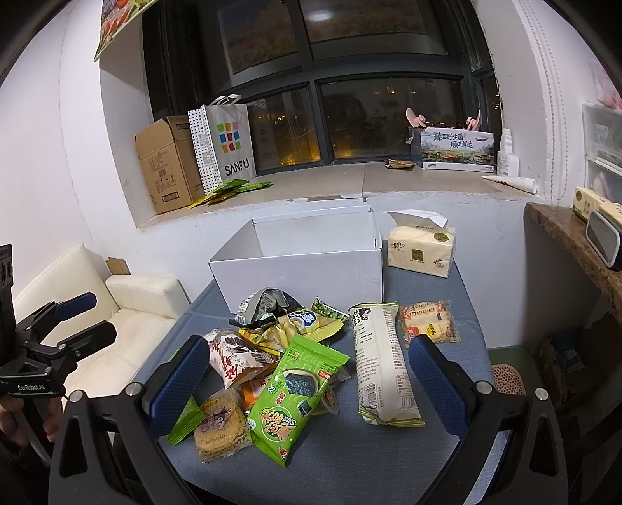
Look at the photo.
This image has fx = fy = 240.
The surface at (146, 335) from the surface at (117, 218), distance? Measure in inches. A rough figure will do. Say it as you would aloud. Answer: twenty-two inches
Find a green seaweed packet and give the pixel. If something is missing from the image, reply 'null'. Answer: (296, 392)
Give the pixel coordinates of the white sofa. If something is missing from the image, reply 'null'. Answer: (117, 323)
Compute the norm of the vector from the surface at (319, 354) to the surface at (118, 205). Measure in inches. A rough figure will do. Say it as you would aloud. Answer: forty-two inches
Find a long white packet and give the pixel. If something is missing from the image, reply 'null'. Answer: (381, 365)
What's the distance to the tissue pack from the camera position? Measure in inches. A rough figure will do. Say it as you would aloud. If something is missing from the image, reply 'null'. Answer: sixteen inches
